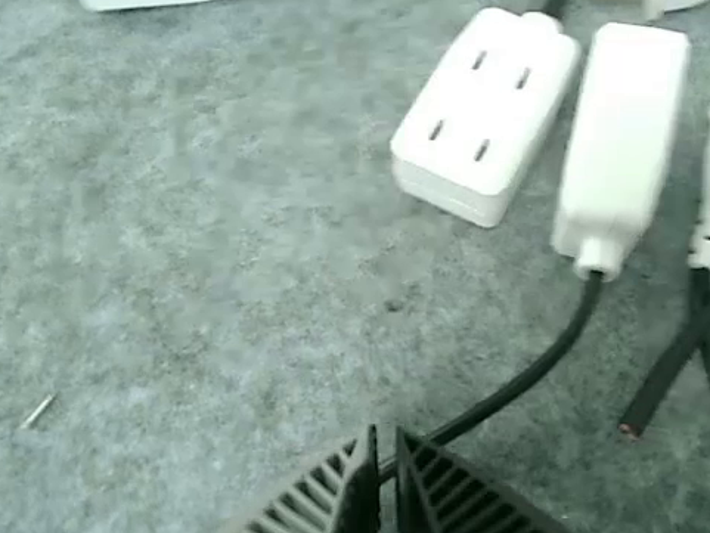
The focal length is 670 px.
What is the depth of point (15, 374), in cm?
14.2
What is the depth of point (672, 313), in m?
0.139
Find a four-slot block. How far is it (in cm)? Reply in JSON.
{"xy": [484, 115], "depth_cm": 14.1}
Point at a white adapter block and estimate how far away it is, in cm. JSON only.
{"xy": [620, 130], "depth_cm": 12.8}
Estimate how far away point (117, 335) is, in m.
0.143
